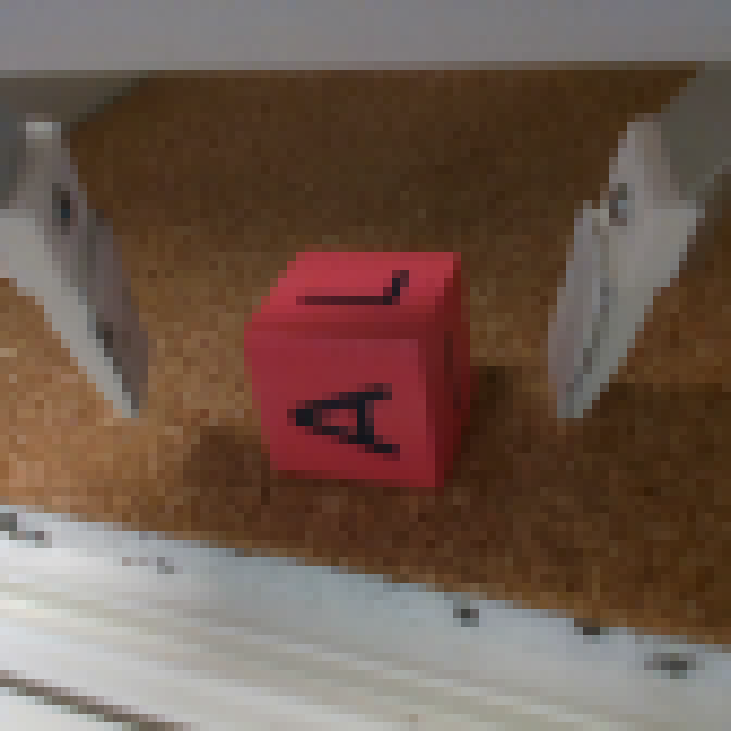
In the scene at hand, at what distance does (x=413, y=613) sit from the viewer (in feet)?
0.56

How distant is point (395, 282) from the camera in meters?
0.18

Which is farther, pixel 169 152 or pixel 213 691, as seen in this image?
pixel 169 152

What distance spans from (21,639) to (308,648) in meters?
0.06

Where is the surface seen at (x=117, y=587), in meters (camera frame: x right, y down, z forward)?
(-0.053, 0.046, 0.192)

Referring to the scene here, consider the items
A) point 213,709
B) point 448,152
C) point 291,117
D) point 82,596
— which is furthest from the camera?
point 291,117

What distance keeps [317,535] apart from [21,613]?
0.07 m

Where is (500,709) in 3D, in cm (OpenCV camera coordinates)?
(2.1, 5.7, 15.3)

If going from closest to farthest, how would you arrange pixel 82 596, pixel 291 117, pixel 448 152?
pixel 82 596
pixel 448 152
pixel 291 117

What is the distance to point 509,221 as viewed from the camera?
27.3 centimetres

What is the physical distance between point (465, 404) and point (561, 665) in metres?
0.06

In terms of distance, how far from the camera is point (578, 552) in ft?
0.53

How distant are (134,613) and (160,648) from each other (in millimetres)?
12

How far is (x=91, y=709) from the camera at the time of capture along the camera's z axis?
0.551 feet

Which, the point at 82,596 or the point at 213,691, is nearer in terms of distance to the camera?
the point at 213,691

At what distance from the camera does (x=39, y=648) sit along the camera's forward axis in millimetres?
182

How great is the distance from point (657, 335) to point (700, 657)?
0.09 metres

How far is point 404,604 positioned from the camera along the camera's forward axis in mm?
169

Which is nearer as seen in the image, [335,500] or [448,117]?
[335,500]

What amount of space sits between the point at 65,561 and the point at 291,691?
0.219ft

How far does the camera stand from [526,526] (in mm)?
170

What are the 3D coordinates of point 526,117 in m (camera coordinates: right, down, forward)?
(0.057, -0.093, 0.342)

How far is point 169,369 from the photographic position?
9.16 inches
